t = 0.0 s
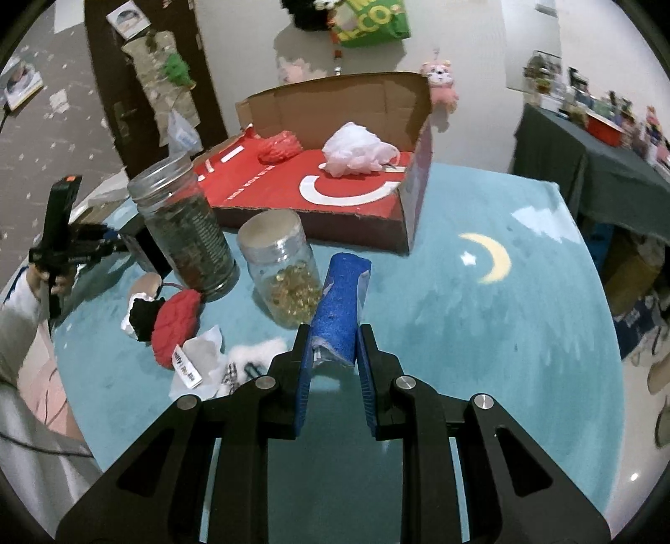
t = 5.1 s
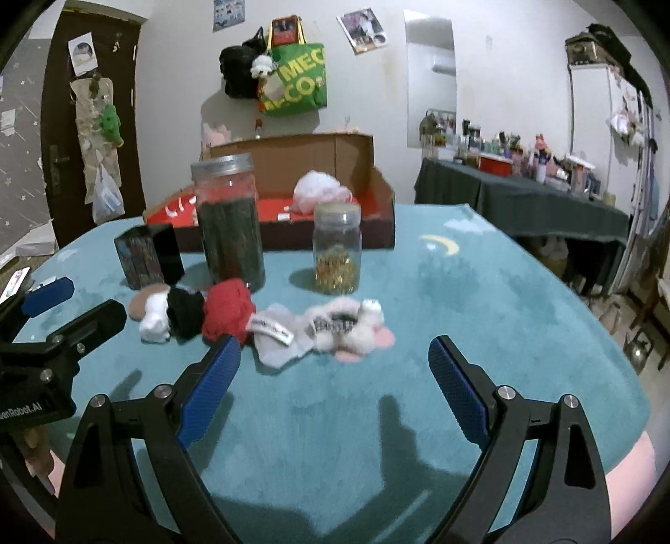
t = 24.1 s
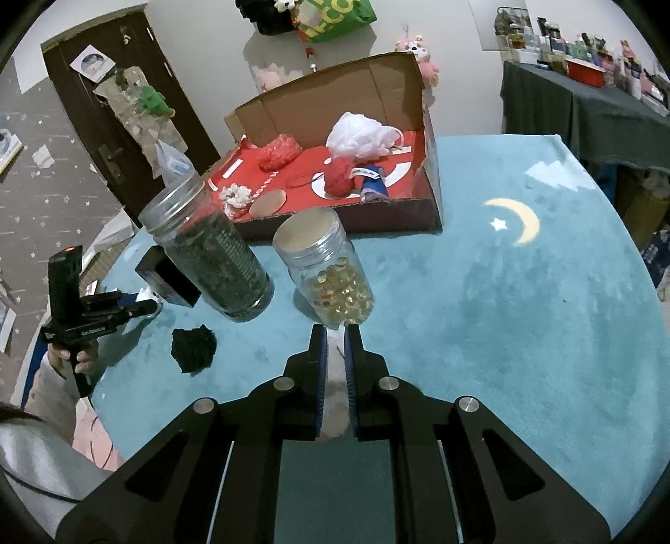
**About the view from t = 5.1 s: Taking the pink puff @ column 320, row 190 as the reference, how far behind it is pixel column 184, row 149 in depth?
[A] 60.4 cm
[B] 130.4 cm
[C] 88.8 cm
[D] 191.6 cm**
[C] 88.8 cm

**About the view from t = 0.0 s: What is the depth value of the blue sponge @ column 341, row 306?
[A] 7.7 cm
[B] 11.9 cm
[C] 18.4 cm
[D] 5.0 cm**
[B] 11.9 cm

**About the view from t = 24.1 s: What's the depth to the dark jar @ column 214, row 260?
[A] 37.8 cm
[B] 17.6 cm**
[B] 17.6 cm

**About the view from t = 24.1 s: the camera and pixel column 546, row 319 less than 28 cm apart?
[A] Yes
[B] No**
[A] Yes

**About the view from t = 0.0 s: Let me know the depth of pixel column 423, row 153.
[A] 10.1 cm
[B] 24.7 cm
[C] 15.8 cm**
[B] 24.7 cm

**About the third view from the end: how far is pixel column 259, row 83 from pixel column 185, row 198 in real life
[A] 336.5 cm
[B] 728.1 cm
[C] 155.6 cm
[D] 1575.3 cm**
[C] 155.6 cm

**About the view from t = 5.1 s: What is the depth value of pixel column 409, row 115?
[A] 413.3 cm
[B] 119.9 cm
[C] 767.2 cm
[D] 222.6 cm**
[B] 119.9 cm

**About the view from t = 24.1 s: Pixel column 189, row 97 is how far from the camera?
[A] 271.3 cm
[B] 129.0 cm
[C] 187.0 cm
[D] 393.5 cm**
[B] 129.0 cm

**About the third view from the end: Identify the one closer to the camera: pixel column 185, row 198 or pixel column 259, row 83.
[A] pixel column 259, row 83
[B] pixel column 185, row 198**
[B] pixel column 185, row 198

